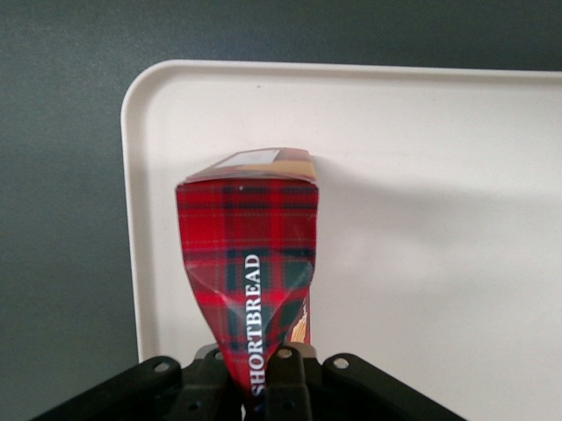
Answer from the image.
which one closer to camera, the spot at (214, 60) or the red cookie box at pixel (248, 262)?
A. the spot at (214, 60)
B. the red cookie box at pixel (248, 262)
B
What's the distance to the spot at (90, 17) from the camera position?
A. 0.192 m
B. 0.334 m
A
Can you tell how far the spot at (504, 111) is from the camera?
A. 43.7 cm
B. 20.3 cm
B
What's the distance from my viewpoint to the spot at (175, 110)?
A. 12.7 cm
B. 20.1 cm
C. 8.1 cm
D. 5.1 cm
B
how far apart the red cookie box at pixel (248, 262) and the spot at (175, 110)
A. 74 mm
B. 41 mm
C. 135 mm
C
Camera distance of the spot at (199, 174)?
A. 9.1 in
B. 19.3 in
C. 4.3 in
C
